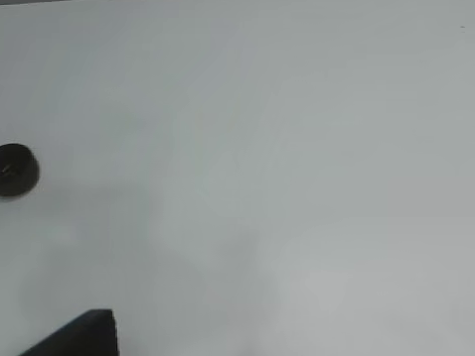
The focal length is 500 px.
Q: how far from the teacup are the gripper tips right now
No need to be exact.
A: Distance is 15 inches.
